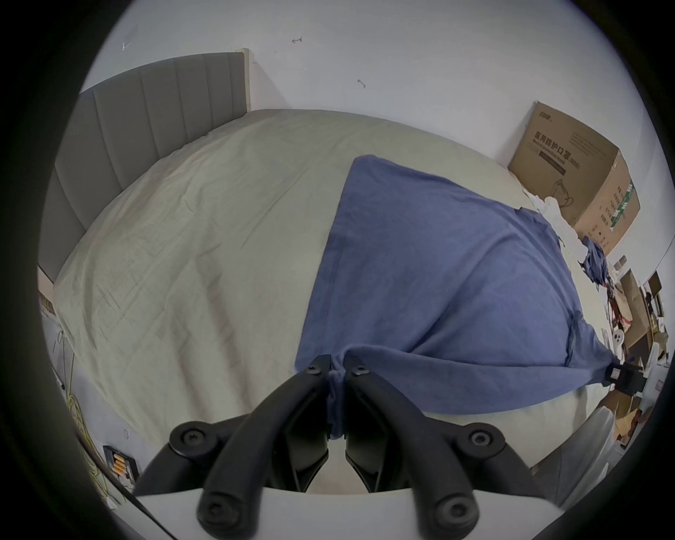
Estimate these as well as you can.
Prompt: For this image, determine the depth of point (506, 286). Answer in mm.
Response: 229

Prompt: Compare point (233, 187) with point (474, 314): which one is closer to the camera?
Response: point (474, 314)

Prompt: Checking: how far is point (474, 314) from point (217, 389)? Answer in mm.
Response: 269

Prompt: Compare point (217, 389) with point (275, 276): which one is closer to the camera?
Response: point (217, 389)

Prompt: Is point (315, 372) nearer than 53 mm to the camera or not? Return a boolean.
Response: False

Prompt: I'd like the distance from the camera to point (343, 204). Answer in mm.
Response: 284

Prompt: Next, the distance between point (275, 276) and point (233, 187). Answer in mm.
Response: 207

